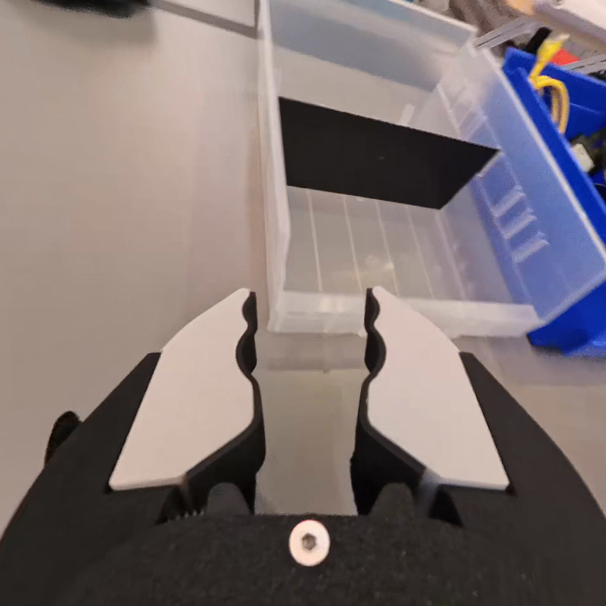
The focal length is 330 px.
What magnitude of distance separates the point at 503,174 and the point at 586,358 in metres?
0.191

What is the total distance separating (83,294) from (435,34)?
386mm

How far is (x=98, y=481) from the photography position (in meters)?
0.061

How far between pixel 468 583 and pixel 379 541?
12 mm

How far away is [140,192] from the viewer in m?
0.256

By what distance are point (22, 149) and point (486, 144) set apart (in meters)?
0.370

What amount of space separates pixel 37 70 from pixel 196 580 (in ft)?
1.274

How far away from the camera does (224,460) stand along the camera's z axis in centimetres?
6.5

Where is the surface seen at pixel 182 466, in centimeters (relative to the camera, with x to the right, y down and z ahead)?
(-2.3, 3.2, 6.3)

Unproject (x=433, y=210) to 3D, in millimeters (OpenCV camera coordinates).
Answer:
(137, -94, 339)

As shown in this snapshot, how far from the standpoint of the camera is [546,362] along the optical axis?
11.18 inches

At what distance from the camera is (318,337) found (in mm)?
237

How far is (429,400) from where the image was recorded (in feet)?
0.247

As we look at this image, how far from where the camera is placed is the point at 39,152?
9.84 inches

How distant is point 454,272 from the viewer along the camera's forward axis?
1.005 ft

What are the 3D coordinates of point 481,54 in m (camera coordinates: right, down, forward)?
(0.169, -0.231, 0.310)

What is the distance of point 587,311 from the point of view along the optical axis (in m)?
0.237
